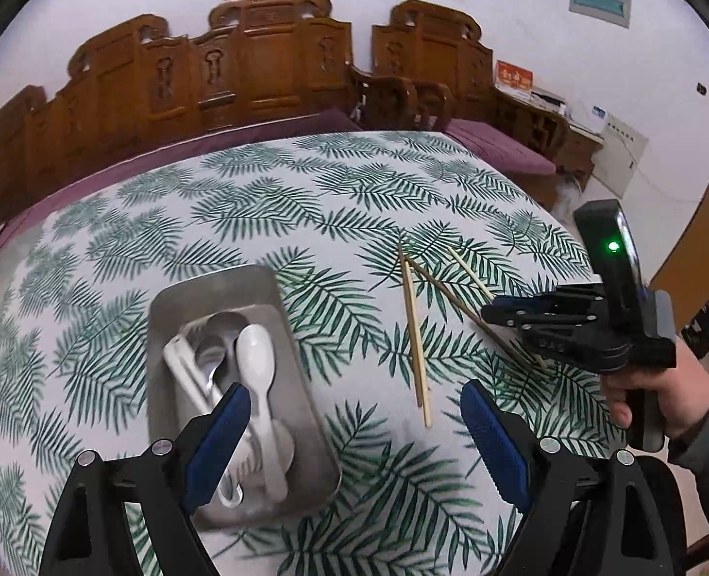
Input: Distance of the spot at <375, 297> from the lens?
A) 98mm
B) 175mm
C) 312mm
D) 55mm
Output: C
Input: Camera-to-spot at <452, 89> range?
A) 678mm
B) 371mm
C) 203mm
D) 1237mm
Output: D
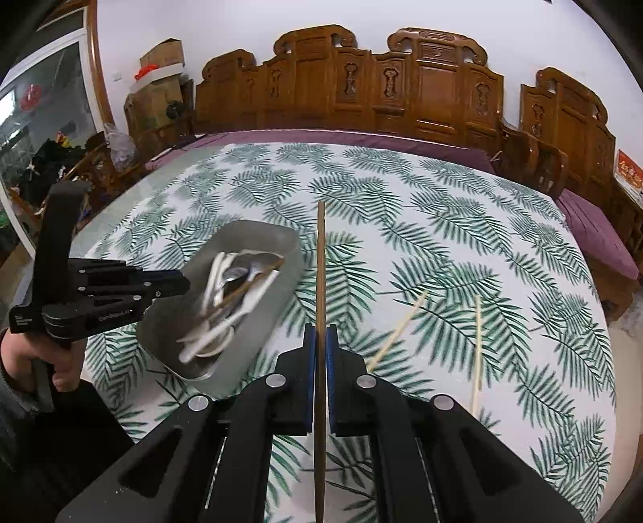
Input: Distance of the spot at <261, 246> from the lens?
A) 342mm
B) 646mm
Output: A
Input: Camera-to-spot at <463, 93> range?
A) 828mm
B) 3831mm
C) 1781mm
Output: A
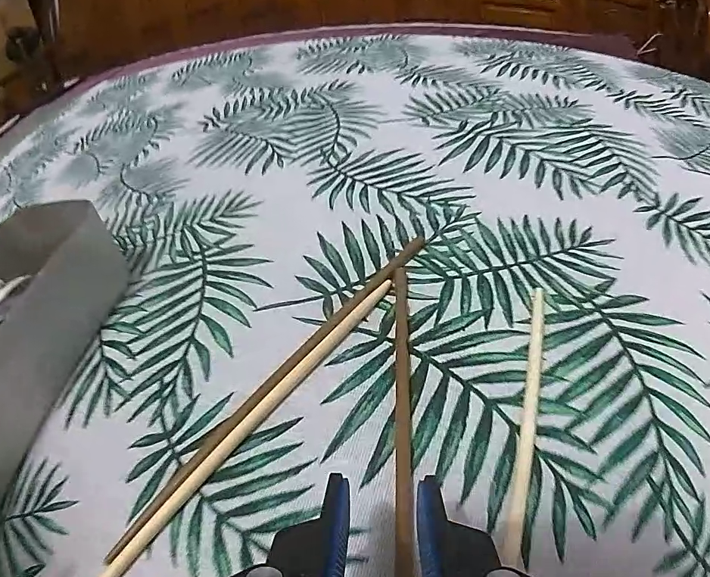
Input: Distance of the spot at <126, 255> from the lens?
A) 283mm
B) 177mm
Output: A
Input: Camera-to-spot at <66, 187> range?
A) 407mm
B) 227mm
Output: A
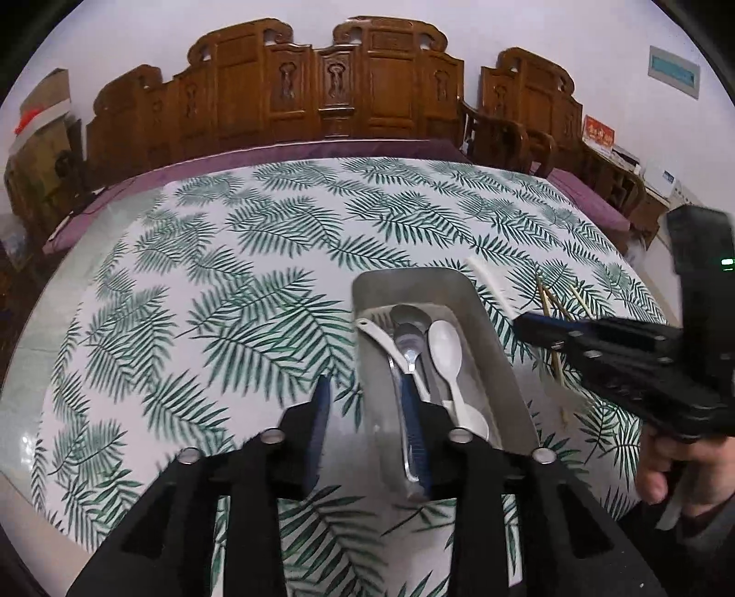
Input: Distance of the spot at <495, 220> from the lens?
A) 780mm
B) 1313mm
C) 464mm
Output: C
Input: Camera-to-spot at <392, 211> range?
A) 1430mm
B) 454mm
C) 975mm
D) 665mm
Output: B
